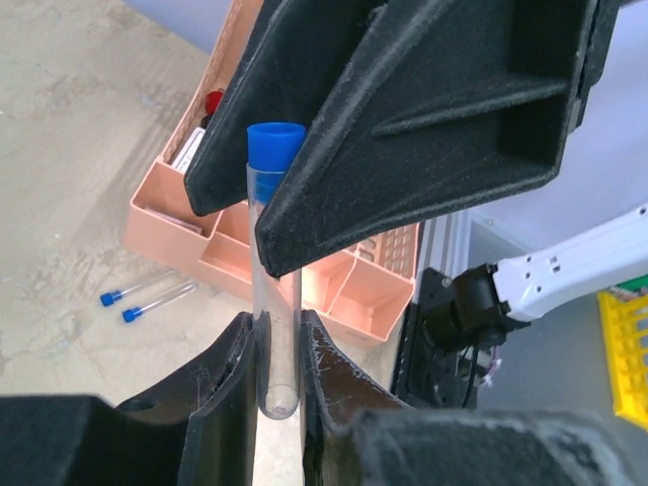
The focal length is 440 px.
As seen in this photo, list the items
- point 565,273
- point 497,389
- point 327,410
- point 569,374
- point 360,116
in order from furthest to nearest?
point 569,374 → point 497,389 → point 565,273 → point 360,116 → point 327,410

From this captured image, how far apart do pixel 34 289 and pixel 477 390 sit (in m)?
0.552

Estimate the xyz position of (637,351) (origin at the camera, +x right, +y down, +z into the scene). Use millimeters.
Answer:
(545, 190, 775)

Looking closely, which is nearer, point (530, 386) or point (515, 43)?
point (515, 43)

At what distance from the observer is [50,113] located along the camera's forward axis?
50.3cm

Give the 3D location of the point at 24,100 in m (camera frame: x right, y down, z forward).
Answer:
(-0.355, -0.169, 0.496)

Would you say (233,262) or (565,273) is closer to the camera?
(565,273)

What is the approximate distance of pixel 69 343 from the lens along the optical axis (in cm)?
40.2

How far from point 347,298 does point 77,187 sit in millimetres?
352

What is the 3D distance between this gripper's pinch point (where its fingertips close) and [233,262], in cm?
36.3

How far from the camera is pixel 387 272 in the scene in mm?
516

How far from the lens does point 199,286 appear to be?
0.493m

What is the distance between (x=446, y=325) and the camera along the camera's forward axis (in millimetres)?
566

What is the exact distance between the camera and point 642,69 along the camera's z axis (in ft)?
1.856

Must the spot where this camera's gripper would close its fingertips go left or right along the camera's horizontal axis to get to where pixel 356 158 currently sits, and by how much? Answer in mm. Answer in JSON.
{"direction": "right", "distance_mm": 22}

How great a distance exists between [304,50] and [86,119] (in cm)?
50.9

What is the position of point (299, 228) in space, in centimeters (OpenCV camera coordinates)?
(-0.5, -0.3, 9.2)

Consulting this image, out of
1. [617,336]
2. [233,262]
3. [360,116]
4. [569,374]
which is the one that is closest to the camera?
[360,116]

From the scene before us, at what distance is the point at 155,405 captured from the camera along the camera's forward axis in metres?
0.067

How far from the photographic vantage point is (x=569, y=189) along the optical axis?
730 mm

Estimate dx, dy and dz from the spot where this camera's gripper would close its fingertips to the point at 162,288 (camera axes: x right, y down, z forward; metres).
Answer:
(-0.163, 0.023, 0.323)

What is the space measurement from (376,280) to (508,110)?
427mm

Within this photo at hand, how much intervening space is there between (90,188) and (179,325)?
18.9 cm

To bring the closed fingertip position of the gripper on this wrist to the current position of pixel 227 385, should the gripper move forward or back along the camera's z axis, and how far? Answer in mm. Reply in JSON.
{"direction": "back", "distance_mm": 66}

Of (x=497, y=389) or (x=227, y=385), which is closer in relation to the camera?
(x=227, y=385)

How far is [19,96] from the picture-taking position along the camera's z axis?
1.623 ft

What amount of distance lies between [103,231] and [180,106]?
22.8 cm
